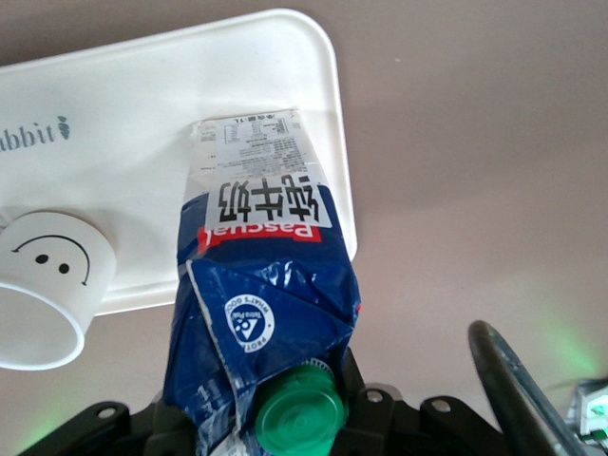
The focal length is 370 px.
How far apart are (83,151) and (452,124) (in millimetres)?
276

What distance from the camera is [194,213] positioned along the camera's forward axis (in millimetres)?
149

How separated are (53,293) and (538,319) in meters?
0.482

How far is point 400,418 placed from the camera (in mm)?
111

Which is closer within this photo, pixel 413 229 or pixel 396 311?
pixel 413 229

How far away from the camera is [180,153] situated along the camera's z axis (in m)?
0.273

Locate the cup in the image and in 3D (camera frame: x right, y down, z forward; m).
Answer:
[47, 285], at (-0.171, 0.037, 0.242)

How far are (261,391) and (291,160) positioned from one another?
118 mm

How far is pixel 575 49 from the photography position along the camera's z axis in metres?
0.253

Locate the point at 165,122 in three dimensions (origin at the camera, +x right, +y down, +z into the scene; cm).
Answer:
(-9.9, -7.6, 25.9)

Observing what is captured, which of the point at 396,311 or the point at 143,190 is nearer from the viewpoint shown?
the point at 143,190

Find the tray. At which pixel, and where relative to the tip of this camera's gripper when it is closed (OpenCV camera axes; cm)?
(142, 123), offset (-10.4, -13.5, 9.4)

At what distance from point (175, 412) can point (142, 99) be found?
214 millimetres

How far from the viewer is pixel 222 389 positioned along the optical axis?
0.362ft

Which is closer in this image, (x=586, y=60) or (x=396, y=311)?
(x=586, y=60)

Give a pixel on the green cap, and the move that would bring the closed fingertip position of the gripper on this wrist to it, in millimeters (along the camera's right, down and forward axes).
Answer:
(298, 411), offset (8, -2, -47)

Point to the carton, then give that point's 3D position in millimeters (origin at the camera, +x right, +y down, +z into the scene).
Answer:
[261,305], at (-14, 24, 114)

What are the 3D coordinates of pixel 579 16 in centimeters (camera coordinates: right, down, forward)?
(17.9, -14.0, 24.0)

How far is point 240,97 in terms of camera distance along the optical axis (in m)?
0.251

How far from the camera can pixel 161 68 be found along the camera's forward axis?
0.781ft

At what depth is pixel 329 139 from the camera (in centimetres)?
27.3
